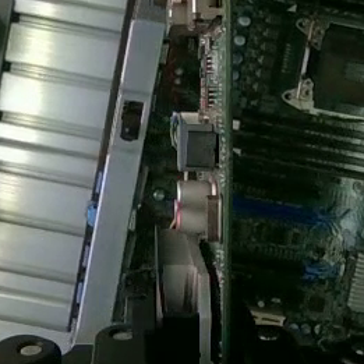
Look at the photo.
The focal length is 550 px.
The gpu at (x=208, y=331) appears at a camera distance of 5 in.
For point (x=64, y=169) versus point (x=131, y=114), the deeper object is point (x=64, y=169).
The distance between the lens and point (x=269, y=285) is 17 in.
